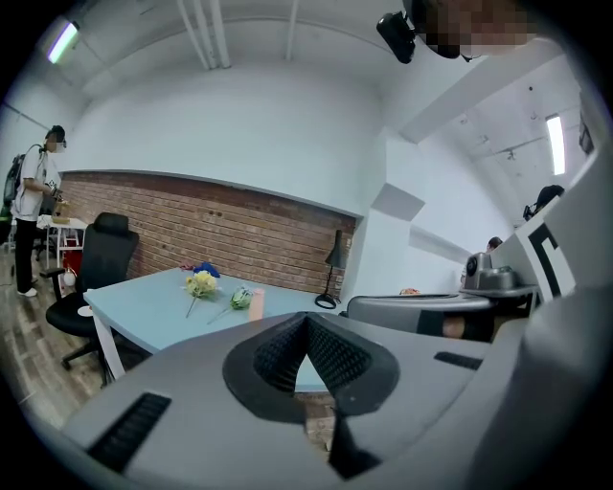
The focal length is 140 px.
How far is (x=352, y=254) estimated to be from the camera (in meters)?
1.099

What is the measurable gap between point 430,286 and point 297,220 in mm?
1671

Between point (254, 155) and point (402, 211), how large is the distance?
1.185 m

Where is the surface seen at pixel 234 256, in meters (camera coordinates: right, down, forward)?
(-0.528, 0.113, 1.014)

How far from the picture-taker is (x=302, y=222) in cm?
110.2

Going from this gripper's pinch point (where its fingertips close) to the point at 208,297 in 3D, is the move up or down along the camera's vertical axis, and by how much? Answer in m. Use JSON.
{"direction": "down", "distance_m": 0.217}

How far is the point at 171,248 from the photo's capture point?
3.034 ft

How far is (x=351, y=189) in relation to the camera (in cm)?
103.3

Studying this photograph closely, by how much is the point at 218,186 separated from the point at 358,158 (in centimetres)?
114.8

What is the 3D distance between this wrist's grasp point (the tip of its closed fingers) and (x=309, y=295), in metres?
0.985

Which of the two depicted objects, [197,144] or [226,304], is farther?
[197,144]

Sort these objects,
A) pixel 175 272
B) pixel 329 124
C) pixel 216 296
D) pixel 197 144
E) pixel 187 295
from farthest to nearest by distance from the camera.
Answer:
1. pixel 329 124
2. pixel 197 144
3. pixel 175 272
4. pixel 216 296
5. pixel 187 295

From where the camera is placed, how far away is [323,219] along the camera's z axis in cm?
112.9

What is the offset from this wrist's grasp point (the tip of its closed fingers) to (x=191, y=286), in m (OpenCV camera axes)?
(-0.560, 0.165, 0.470)

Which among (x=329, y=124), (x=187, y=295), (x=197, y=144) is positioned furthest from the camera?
(x=329, y=124)

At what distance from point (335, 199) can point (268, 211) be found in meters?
0.505

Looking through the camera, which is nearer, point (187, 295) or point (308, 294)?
point (187, 295)

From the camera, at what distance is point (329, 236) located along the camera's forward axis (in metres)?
1.134

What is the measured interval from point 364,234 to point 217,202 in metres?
1.127

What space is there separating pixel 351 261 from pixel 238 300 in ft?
2.727

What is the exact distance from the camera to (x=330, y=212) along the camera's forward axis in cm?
114.0

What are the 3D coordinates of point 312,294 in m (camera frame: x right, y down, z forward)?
(0.060, 0.404, 1.071)

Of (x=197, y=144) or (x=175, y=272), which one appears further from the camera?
(x=197, y=144)

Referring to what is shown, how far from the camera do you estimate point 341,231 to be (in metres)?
1.041

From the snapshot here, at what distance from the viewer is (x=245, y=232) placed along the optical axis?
1032mm

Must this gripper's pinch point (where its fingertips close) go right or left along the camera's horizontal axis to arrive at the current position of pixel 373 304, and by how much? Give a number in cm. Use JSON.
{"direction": "right", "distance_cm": 5.0}

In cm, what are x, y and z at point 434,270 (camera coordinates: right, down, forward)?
(150.4, 33.3, 133.3)
